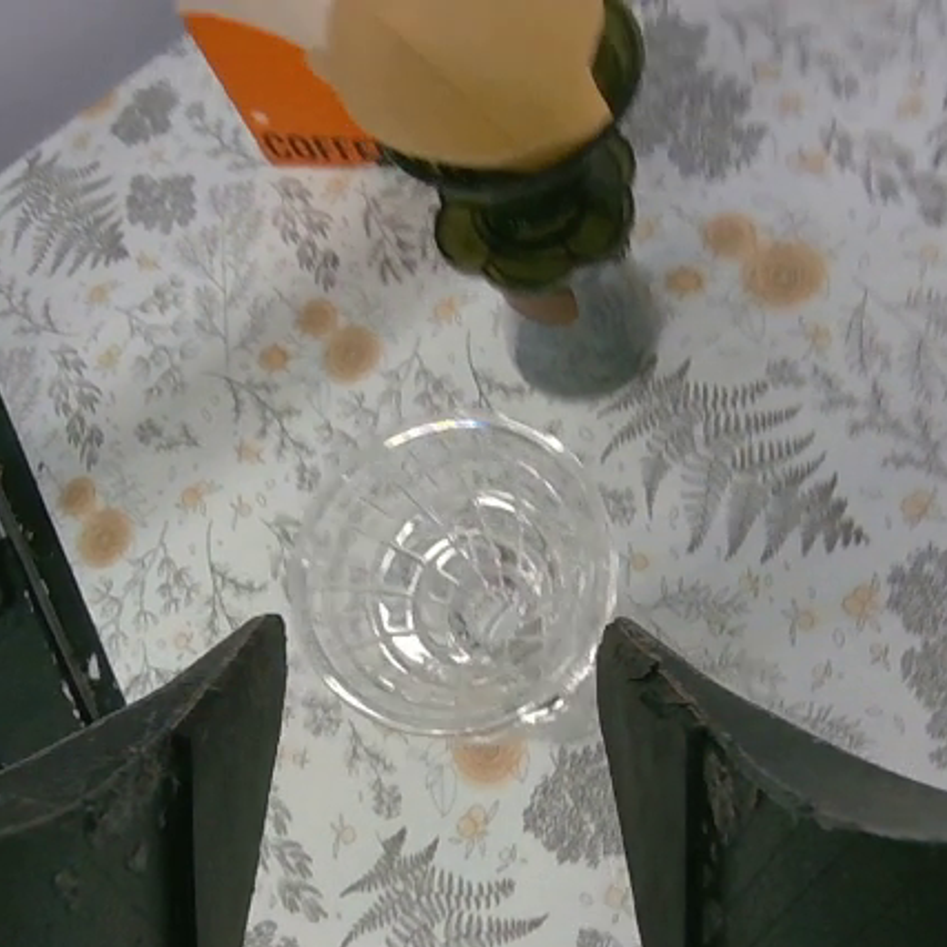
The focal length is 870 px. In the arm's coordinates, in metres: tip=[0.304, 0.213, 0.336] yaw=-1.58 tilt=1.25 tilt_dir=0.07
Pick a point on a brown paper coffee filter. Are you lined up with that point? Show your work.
Brown paper coffee filter: pixel (462, 83)
Where the gripper would land, going straight down: (596, 778)
Gap right in the image ≈ -0.009 m
Gap up in the image ≈ 0.209 m
Image right, in the arm's axes = (cos(yaw), sin(yaw)) = (cos(-1.58), sin(-1.58)) = (-0.009, -1.000)
Image up, in the arm's axes = (-sin(yaw), cos(yaw)) = (1.000, -0.009)
Move = gap right · image right + gap up · image up = -0.009 · (-0.009, -1.000) + 0.209 · (1.000, -0.009) = (0.209, 0.007) m
Goal = tip + move = (0.304, 0.213) + (0.209, 0.007) = (0.513, 0.220) m
Length of the move = √(0.209² + 0.007²) = 0.209 m
Lined up (within 0.02 m)? 0.209 ≥ 0.02, so no
